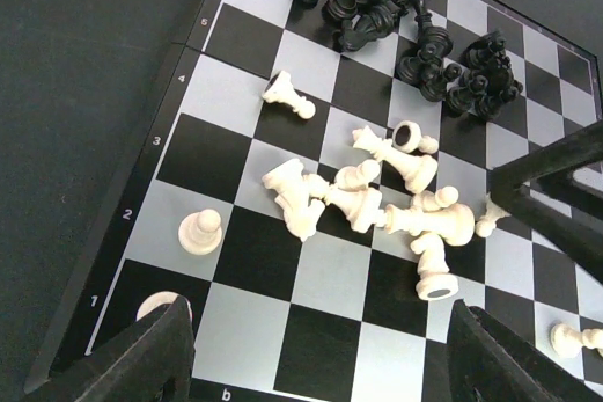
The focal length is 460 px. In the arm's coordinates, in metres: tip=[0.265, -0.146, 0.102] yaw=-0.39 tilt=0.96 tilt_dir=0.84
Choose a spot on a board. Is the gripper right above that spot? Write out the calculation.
Board: at (318, 338)
Where the gripper would land: (228, 351)
Gap right in the picture ≈ 0.035 m
Gap up in the picture ≈ 0.006 m
Picture right, in the arm's axes = (cos(yaw), sin(yaw)) = (cos(-0.39), sin(-0.39)) = (0.925, -0.380)
Picture up, in the arm's axes = (-sin(yaw), cos(yaw)) = (0.380, 0.925)
Move = gap right · picture right + gap up · picture up = 0.035 · (0.925, -0.380) + 0.006 · (0.380, 0.925) = (0.035, -0.008) m
New position = tip + move = (0.265, -0.146) + (0.035, -0.008) = (0.300, -0.154) m
Length of the move = √(0.035² + (-0.008)²) = 0.036 m
Lined up (within 0.02 m)? 0.036 ≥ 0.02, so no
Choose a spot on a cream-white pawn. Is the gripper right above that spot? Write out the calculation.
Cream-white pawn: at (279, 89)
Where the gripper would land: (228, 351)
Gap right in the picture ≈ 0.011 m
Gap up in the picture ≈ 0.106 m
Picture right, in the arm's axes = (cos(yaw), sin(yaw)) = (cos(-0.39), sin(-0.39)) = (0.925, -0.380)
Picture up, in the arm's axes = (-sin(yaw), cos(yaw)) = (0.380, 0.925)
Move = gap right · picture right + gap up · picture up = 0.011 · (0.925, -0.380) + 0.106 · (0.380, 0.925) = (0.050, 0.094) m
New position = tip + move = (0.265, -0.146) + (0.050, 0.094) = (0.315, -0.052) m
Length of the move = √(0.050² + 0.094²) = 0.106 m
Lined up (within 0.02 m)? 0.106 ≥ 0.02, so no
